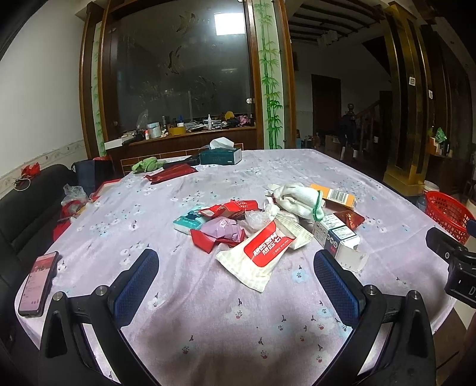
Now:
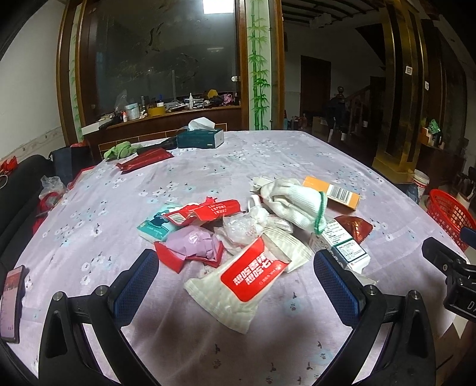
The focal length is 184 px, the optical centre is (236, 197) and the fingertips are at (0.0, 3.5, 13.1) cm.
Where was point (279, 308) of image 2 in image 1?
[288, 276]
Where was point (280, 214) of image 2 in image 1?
[288, 209]
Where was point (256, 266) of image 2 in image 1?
[270, 241]
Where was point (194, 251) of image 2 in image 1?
[223, 233]
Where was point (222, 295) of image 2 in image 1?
[244, 263]
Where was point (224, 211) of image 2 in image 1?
[246, 206]
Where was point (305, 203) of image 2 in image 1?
[307, 198]
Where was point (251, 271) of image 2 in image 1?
[266, 245]
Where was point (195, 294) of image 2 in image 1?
[224, 262]
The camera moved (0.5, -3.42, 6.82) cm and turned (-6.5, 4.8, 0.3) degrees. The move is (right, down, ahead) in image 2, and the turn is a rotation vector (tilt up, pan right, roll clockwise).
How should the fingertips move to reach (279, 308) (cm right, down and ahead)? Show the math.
Match in image 1: (288, 276)
Lens distortion: too large to triangulate
Depth by eye ≈ 14.8 cm
Right of the camera ≈ 4.0 cm
Down from the camera ≈ 10.5 cm
Offset = (right, down, depth) - fingertips = (4.0, 10.5, 14.8) - (0.0, 3.5, 13.1) = (4.0, 7.0, 1.7) cm
Would closing now pinch that exact spot? no
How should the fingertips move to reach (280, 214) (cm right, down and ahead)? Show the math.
Match in image 1: (288, 209)
Lens distortion: small
With the camera's turn undone = (288, 209) rotated by (6.5, -4.8, -0.3) degrees = (272, 188)
Shift in y = 188 - 214 = -26 px
Pixels from centre = 188 - 197 = -9 px
Depth = (focal length * move down - pixels from centre * move ahead) / shift = (184 * (-3.42) - (-9) * 6.82) / (-26) = (-629.28 - (-61.38)) / (-26) = -567.9 / (-26) = 21.8 cm
Right of the camera = (x - centre x) * depth / focal length = (280 - 236) * 21.8 / 184 = 5.2 cm
Down from the camera = (y - centre y) * depth / focal length = (214 - 197) * 21.8 / 184 = 2.0 cm
Offset = (right, down, depth) - fingertips = (5.2, 2.0, 21.8) - (0.0, 3.5, 13.1) = (5.2, -1.5, 8.7) cm
Would closing now pinch that exact spot? no
